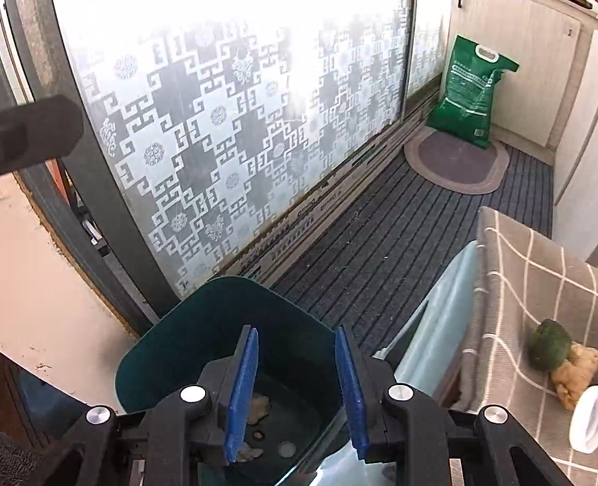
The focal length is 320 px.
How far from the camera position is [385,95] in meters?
0.828

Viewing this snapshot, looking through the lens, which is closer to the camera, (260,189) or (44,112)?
(44,112)

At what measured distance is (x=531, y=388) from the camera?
131 millimetres

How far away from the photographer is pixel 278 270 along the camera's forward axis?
721 mm

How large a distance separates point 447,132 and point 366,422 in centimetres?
135.1

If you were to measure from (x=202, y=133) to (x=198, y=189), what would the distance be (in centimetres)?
8.4

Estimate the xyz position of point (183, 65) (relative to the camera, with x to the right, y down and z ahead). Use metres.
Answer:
(-0.138, -0.213, 0.324)

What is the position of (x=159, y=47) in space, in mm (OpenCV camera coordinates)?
(-155, -219, 286)

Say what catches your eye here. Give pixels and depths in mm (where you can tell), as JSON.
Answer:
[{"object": "frosted patterned glass door", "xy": [244, 132]}, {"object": "green sack", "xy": [472, 92], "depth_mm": 1028}, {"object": "pale blue plastic stool", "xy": [443, 325], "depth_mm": 189}, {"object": "checked cloth", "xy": [553, 283], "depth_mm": 168}, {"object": "dark teal trash bin", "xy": [171, 346], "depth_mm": 376}]

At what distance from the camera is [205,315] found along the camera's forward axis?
404 millimetres

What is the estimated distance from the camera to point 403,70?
0.857 meters

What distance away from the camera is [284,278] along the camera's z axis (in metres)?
0.739

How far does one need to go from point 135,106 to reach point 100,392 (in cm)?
39.4

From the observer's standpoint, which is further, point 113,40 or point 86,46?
point 113,40

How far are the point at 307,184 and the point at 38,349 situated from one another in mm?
602

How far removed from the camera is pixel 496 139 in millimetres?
1179

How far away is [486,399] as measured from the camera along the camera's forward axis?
11.0 cm
